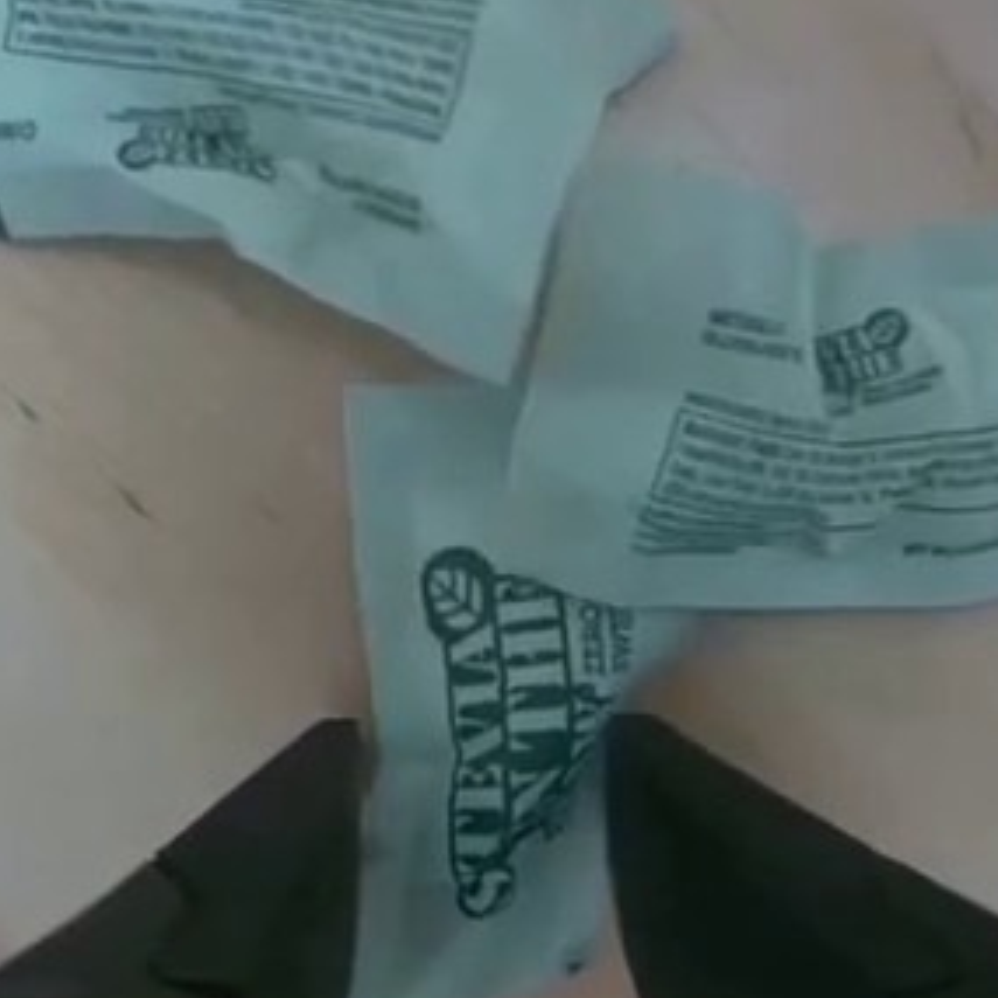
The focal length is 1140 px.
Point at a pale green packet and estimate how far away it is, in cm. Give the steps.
Position in the image: (835, 425)
Endpoints: (831, 604), (847, 247)
Size in the image = sqrt((847 - 831)^2 + (604 - 247)^2) = 357 px
True size: about 3.0 cm
Depth = focal length * true size / size in the image = 1140 * 3.0 / 357 = 9.6 cm
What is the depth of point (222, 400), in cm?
10.3
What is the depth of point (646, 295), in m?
0.094
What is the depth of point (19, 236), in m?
0.102
